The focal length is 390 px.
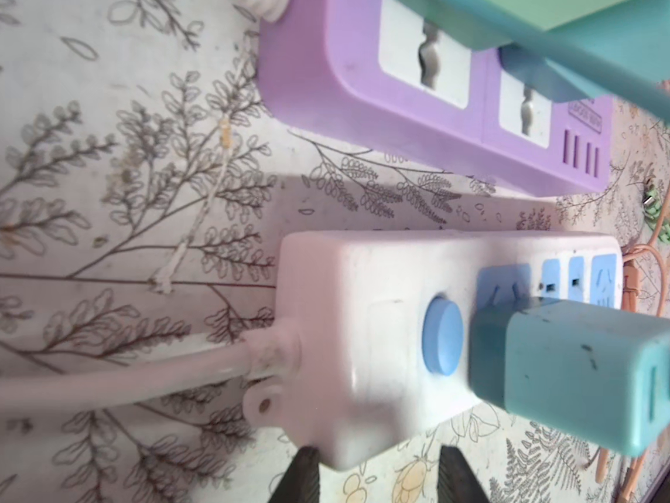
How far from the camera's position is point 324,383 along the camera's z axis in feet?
0.299

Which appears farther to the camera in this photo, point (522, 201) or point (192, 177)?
point (522, 201)

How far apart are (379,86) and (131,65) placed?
0.053m

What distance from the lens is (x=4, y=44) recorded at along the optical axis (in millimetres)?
77

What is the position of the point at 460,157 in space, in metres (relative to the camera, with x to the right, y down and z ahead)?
(0.043, -0.029, 0.128)

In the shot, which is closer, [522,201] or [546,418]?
[546,418]

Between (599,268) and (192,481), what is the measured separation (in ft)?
0.576

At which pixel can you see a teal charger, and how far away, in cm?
(566, 373), 9.6 cm

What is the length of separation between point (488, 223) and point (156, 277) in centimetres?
13.1

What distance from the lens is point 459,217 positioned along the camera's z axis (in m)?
0.155

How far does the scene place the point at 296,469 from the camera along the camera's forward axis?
86 mm

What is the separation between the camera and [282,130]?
109 millimetres

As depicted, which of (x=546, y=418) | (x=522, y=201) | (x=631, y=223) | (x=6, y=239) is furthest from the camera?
(x=631, y=223)

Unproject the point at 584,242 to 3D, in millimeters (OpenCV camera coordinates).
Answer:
(109, -3, 158)

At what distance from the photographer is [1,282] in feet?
0.261

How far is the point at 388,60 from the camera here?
3.49 inches

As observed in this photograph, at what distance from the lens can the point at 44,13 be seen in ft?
0.262

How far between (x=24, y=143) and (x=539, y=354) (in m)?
0.122
